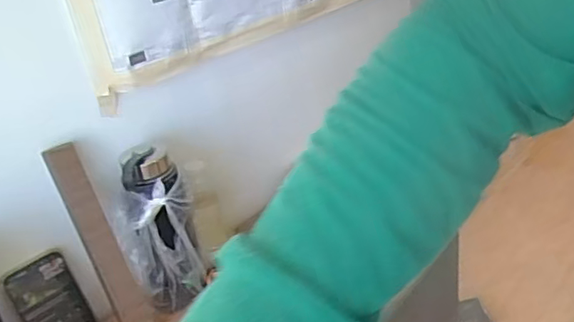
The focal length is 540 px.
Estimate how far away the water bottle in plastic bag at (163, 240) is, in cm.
81.2
